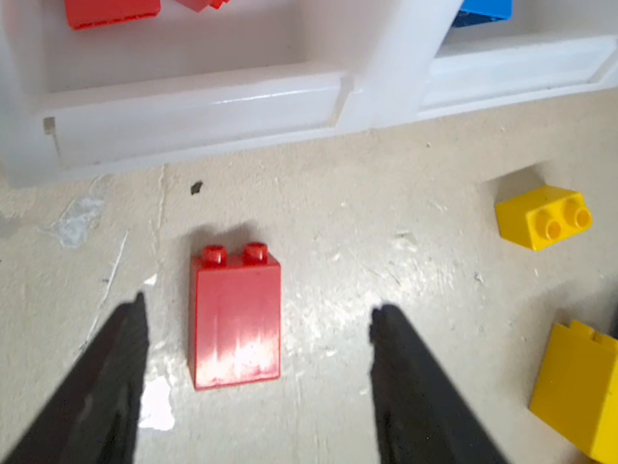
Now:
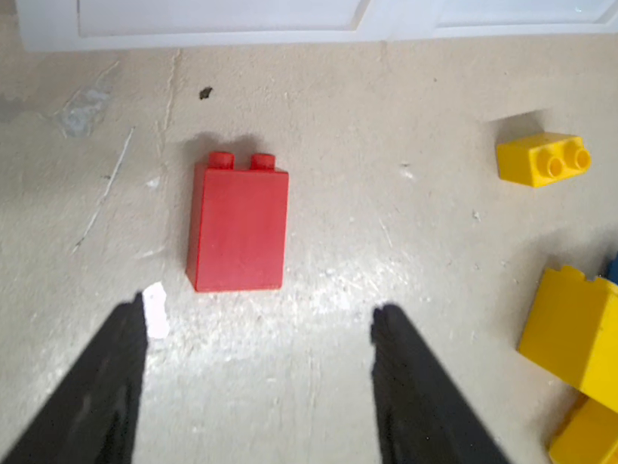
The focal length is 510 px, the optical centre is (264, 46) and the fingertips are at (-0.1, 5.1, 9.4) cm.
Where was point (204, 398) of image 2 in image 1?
out of view
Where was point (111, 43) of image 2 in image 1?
[94, 170]
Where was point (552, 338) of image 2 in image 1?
[562, 399]
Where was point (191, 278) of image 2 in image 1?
[191, 371]
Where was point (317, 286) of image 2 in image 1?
[319, 366]
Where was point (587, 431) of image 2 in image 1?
out of view
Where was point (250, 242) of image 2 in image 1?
[246, 334]
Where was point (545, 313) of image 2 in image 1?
[554, 371]
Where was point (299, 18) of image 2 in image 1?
[277, 122]
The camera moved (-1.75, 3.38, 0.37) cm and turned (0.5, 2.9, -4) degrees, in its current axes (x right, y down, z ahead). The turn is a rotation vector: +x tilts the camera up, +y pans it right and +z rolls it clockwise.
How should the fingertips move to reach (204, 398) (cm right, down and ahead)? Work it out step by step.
Same point in image 1: out of view, so can't triangulate
Depth by eye ≈ 18.1 cm
Right of the camera ≈ -2.1 cm
Down from the camera ≈ 11.7 cm
Offset = (right, down, depth) − fingertips = (-2.1, 11.7, 18.1) − (-0.1, 5.1, 9.4) = (-2.0, 6.6, 8.7) cm
Between the fingers? no
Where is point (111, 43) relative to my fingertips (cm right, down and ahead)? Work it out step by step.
Same point in image 1: (94, 170)
Lens distortion: small
With the camera's turn undone = (94, 170) rotated by (-0.5, -2.9, 4) degrees = (56, 164)
Disparity in y = 164 − 43 = 121 px
Pixels from centre = 164 − 46 = 118 px
Depth = (focal length × move down − pixels from centre × move ahead) ÷ disparity = (510 × 3.38 − 118 × 0.37) ÷ 121 = (1723.8 − 43.66) ÷ 121 = 1680.14 ÷ 121 = 13.9 cm
Right of the camera = (x − centre x) × depth ÷ focal length = (111 − 264) × 13.9 ÷ 510 = -4.2 cm
Down from the camera = (y − centre y) × depth ÷ focal length = (43 − 46) × 13.9 ÷ 510 = -0.1 cm
Offset = (right, down, depth) − fingertips = (-4.2, -0.1, 13.9) − (-0.1, 5.1, 9.4) = (-4.1, -5.2, 4.5) cm
Between the fingers? no
